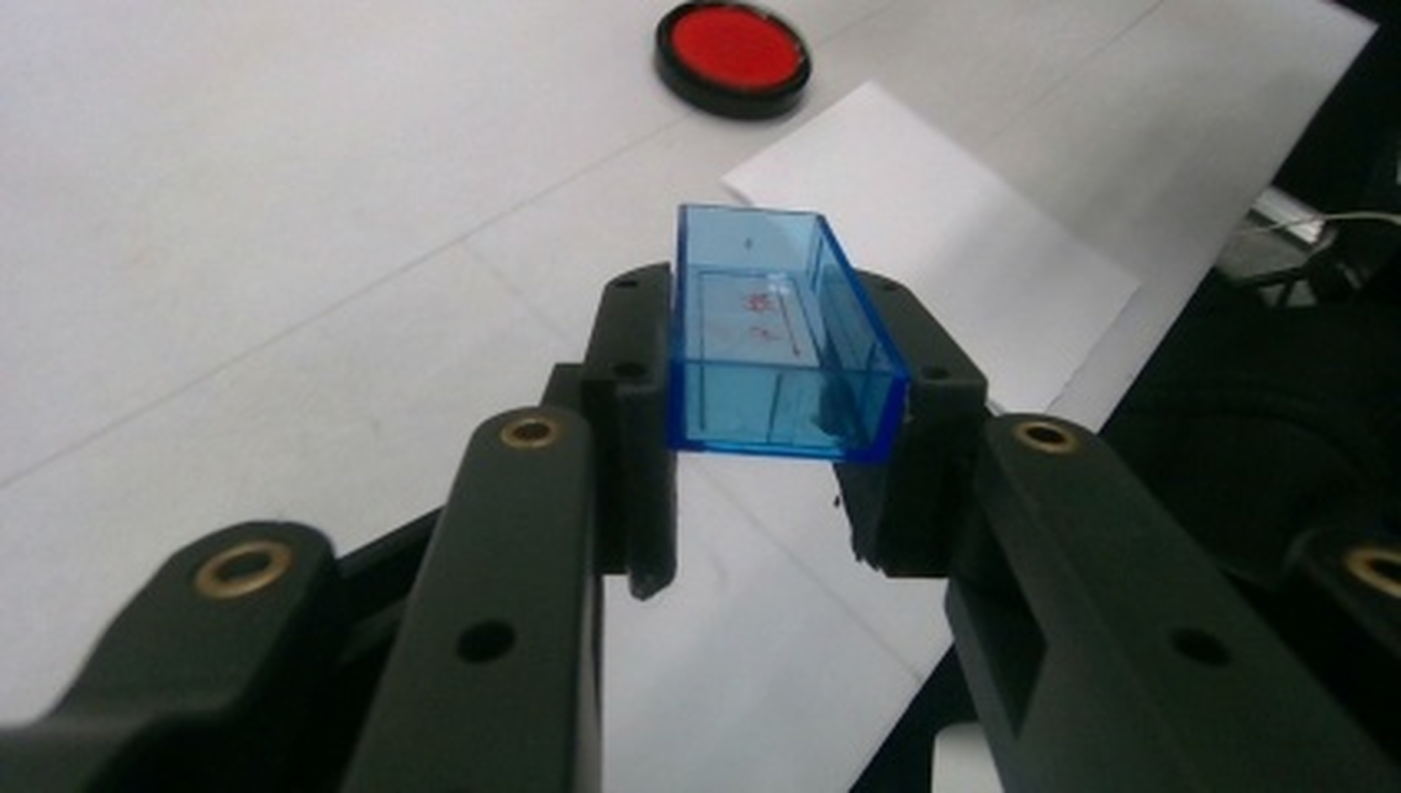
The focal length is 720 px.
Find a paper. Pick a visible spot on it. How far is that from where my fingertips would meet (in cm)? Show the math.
Where the fingertips would meet: at (732, 365), depth ≈ 10.8 cm
Paper: at (1022, 292), depth ≈ 28.0 cm
Forward = object depth − fingertip depth = 28.0 − 10.8 = 17.2 cm
Right of the fingertips ≈ 12.1 cm
Down from the fingertips ≈ -3.6 cm
Straight-line distance = √(forward² + right² + down²) = √(17.2² + 12.1² + (-3.6)²) = 21.3 cm
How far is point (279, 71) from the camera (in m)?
0.267
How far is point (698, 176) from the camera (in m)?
0.280
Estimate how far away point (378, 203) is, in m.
0.244
